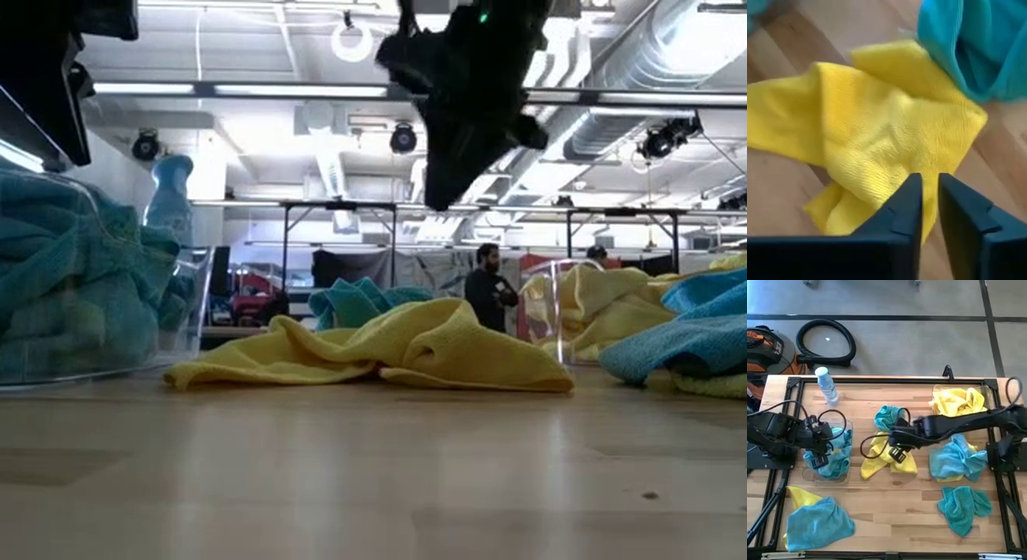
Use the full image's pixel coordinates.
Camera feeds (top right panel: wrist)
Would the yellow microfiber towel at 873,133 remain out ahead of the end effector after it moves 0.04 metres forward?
Yes.

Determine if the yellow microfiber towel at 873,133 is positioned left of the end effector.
Yes.

